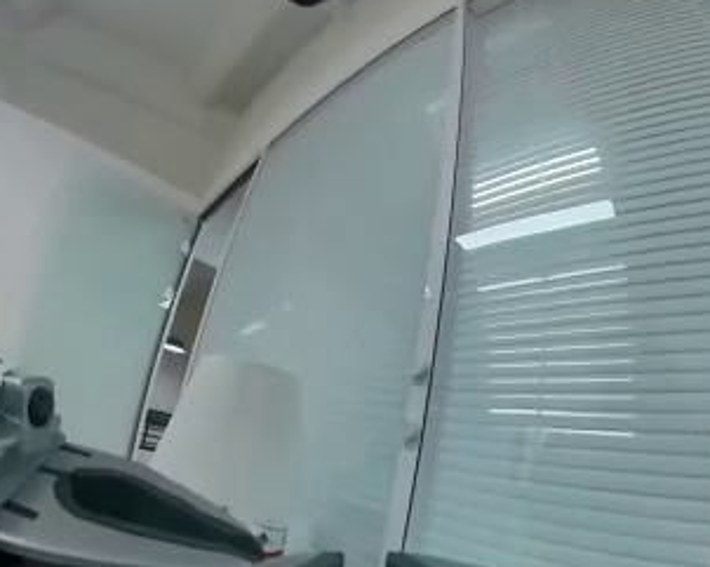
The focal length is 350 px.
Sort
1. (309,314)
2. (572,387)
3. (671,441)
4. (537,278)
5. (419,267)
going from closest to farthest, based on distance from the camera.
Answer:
(671,441) < (572,387) < (537,278) < (419,267) < (309,314)

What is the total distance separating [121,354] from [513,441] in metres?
1.689

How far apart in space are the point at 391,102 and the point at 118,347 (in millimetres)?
1488

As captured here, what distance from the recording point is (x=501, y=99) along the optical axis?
0.592 meters

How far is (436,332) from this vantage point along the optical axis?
485 mm

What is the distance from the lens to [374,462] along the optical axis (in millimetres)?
463

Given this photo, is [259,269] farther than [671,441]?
Yes

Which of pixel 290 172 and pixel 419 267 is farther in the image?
pixel 290 172

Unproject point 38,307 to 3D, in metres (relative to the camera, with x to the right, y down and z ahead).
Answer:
(-1.394, 0.017, 1.306)

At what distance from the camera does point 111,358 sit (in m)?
1.442

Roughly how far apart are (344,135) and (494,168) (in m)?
0.478

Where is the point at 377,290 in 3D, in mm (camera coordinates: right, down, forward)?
(37, 11, 602)

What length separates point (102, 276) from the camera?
1.467 meters

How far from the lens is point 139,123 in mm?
1536

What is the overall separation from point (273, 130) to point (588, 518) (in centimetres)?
134.8

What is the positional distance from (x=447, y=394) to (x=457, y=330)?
0.285 feet

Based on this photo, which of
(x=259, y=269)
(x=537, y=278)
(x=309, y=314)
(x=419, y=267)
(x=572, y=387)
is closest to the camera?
(x=572, y=387)

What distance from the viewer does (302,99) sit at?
3.910 ft

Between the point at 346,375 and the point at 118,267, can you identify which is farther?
the point at 118,267

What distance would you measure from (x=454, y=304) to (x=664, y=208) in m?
0.285

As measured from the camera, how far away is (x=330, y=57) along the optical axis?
1.212m

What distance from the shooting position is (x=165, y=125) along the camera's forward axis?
5.226 feet

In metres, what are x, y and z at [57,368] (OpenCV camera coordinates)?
(-1.337, 0.296, 1.308)
